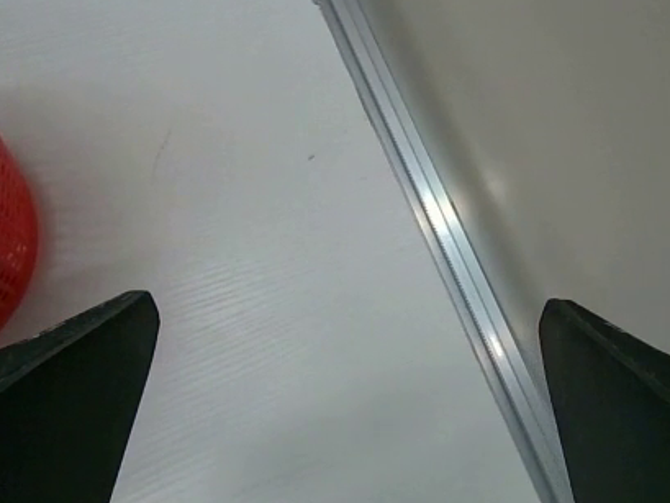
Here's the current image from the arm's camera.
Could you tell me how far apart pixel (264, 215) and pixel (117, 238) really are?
About 9.6 centimeters.
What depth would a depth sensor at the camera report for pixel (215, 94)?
About 46.1 centimeters.
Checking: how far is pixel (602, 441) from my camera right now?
About 11.0 centimeters.
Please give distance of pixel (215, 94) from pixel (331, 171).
About 10.1 centimeters.
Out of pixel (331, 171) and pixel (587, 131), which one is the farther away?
Pixel (331, 171).
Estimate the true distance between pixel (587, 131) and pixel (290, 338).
About 21.6 centimeters.
